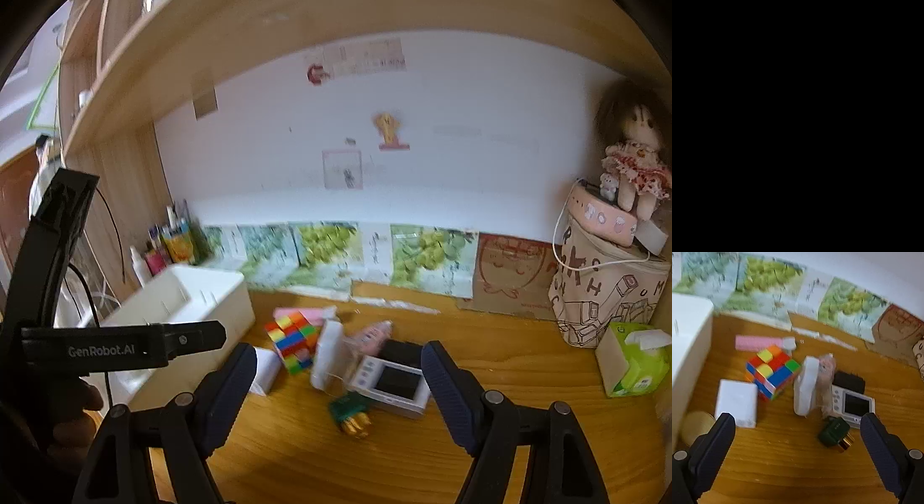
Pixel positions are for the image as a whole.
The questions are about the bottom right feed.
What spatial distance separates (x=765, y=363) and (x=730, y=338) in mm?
120

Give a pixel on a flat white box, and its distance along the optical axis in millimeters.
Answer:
[737,403], 240 millimeters

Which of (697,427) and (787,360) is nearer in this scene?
(697,427)

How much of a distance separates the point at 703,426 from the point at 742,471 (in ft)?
0.255

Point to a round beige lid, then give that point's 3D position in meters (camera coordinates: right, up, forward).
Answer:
[696, 426], at (-0.131, -0.065, 0.217)

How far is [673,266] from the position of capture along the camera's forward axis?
0.346 meters

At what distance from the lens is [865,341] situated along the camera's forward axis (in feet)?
1.455

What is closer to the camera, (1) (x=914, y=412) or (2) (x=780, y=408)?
(2) (x=780, y=408)

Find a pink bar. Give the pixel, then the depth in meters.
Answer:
[755,342], 0.316 meters

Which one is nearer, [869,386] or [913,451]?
[913,451]

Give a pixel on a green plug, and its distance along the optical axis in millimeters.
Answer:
(834, 432), 252 millimeters

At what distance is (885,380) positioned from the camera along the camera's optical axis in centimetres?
39.9

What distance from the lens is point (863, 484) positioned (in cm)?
25.8

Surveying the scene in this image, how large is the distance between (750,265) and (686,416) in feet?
1.094

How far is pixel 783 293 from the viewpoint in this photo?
0.420m

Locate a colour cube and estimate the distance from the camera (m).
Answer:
[772,373], 0.253 m

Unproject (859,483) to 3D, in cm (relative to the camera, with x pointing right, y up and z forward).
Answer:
(9.7, -16.7, 25.8)

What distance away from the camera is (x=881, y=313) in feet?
1.419

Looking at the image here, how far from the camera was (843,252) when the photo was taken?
0.322m

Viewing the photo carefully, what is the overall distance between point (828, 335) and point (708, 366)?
0.864ft

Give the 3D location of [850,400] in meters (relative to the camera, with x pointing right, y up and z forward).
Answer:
(0.087, -0.038, 0.306)

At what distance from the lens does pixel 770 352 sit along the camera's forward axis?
272mm
